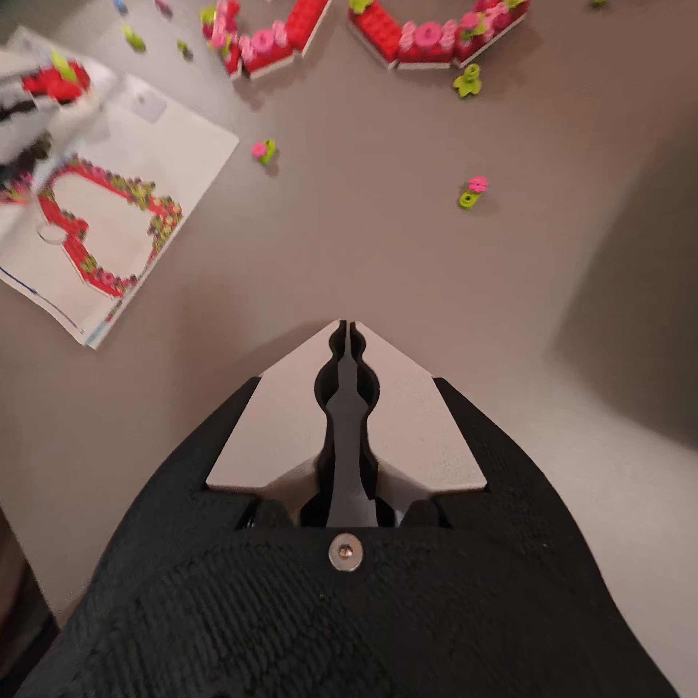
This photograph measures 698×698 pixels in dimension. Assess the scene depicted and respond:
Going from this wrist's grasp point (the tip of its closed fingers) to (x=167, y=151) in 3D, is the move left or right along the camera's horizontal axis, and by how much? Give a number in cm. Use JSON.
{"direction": "left", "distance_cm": 12.8}

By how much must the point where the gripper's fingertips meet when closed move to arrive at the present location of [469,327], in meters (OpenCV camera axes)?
(0.066, 0.002, 0.005)

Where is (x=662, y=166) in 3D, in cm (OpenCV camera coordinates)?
(16.5, -9.6, 15.4)

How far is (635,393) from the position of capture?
0.141 metres

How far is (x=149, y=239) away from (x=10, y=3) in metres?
0.291

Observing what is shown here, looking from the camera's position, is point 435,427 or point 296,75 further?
point 296,75

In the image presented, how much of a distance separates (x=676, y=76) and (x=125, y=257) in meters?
0.344

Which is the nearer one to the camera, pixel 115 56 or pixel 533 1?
pixel 533 1

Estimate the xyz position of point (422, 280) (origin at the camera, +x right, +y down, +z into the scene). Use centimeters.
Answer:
(4.1, -3.9, 16.6)

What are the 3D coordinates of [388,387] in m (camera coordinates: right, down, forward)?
(0.012, 0.012, 0.093)

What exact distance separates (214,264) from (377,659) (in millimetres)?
199

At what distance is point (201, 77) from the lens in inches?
8.37

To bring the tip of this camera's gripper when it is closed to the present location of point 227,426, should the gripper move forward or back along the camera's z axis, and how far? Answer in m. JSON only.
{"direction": "back", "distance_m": 0.074}

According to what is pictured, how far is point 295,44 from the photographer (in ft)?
0.640

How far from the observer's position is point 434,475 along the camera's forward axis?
6.7cm

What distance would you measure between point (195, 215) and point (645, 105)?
272mm

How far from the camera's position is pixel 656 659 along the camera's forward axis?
12.4cm

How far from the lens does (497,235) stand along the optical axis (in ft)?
0.533

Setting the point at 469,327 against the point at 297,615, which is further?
the point at 469,327

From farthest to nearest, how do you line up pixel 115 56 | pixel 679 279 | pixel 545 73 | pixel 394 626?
pixel 115 56 → pixel 545 73 → pixel 679 279 → pixel 394 626

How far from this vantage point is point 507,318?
155 millimetres

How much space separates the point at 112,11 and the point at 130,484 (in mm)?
365

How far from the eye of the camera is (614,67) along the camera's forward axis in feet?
0.545

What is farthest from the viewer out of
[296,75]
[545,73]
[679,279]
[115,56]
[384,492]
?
[115,56]

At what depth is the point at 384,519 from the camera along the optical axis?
15.0 cm

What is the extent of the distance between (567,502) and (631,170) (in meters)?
0.176

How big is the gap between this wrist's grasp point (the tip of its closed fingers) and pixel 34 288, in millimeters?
229
